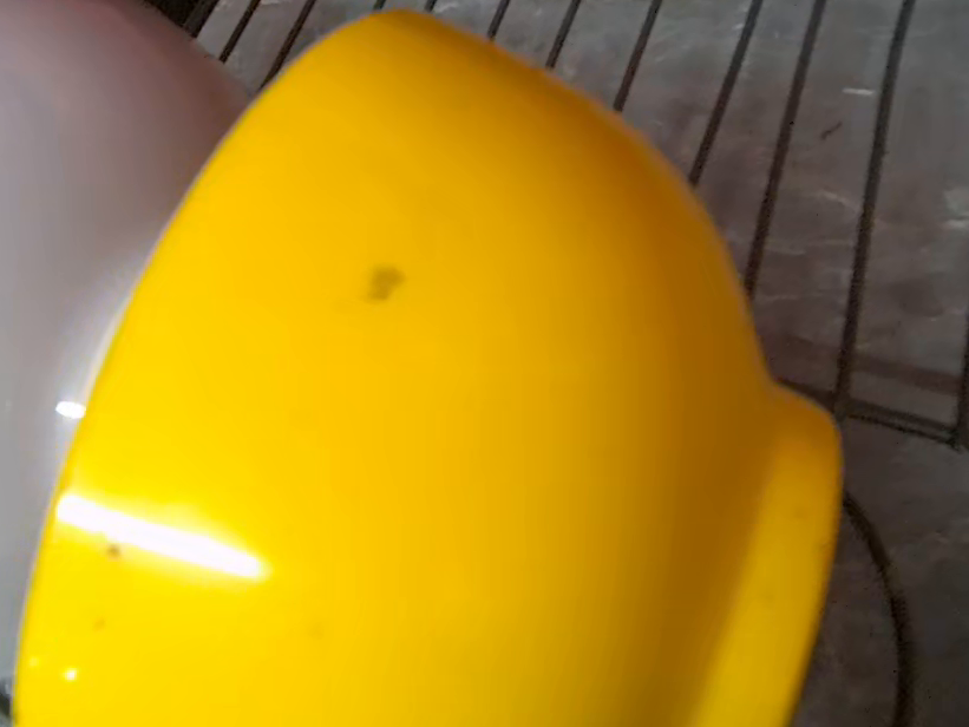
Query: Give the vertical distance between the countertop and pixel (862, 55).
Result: Its height is 0.0 cm.
